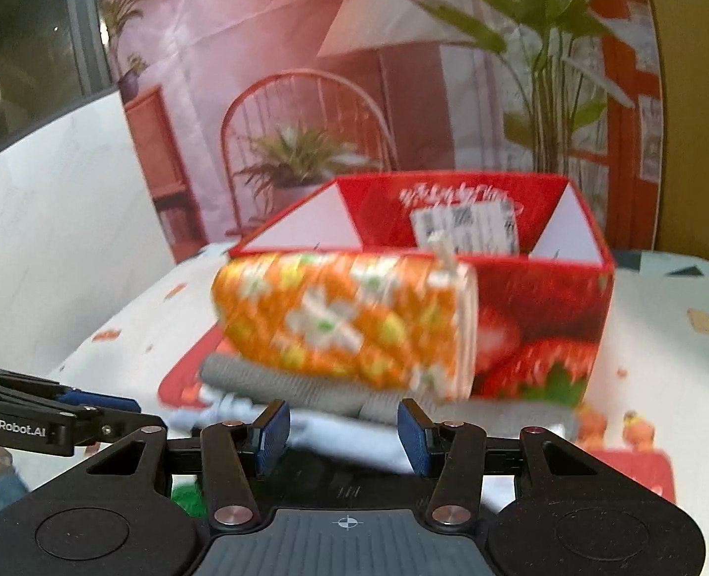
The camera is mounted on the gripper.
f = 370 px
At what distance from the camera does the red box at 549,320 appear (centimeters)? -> ~21.9 centimeters
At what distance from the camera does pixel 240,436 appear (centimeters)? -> ~9.2 centimeters
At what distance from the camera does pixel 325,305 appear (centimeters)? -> ~24.8 centimeters
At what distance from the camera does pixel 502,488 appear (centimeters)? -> ~15.8 centimeters
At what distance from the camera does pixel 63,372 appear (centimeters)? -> ~41.9 centimeters
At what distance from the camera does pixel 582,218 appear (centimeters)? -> ~27.4 centimeters
